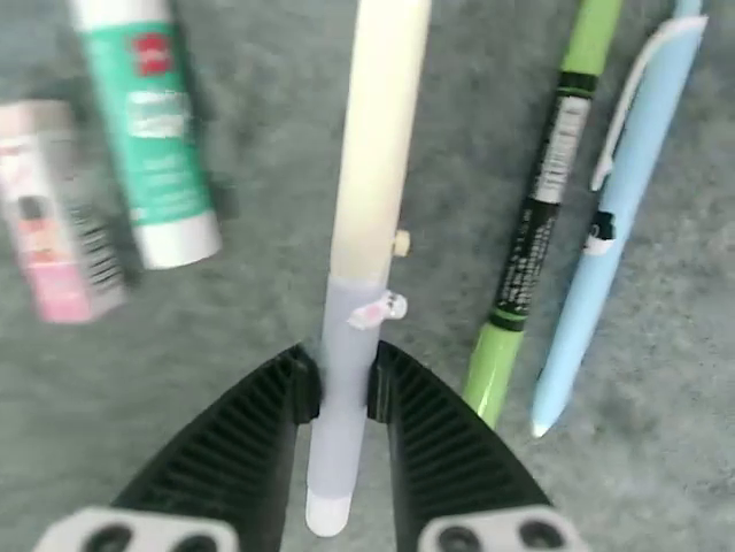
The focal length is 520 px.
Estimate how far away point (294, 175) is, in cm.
15.5
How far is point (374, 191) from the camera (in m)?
0.107
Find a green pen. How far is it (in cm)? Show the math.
Pixel: (501, 334)
Opposite edges: (524, 203), (557, 213)
Span in pixels = √((557 − 524)² + (213 − 203)²) = 34 px
True span ≈ 1.0 cm
Distance from the camera = focal length × true span / span in pixels = 520 × 1.0 / 34 = 15.3 cm
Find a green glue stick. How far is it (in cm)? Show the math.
Pixel: (129, 39)
Opposite edges: (109, 137), (190, 116)
Span in pixels = √((190 − 109)² + (137 − 116)²) = 84 px
True span ≈ 2.1 cm
Distance from the camera = focal length × true span / span in pixels = 520 × 2.1 / 84 = 13.0 cm
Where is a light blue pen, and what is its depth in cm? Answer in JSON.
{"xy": [662, 68], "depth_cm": 14.3}
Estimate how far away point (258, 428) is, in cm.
10.0
